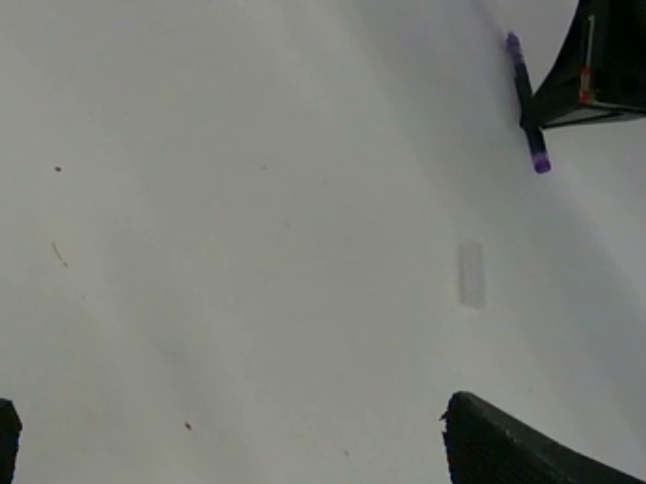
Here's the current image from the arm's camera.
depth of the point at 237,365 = 0.34 metres
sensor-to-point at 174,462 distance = 0.31 metres
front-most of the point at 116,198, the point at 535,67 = The point at 116,198
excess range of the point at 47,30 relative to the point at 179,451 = 0.06 metres
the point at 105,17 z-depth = 0.40 metres
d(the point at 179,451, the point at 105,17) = 0.24 metres
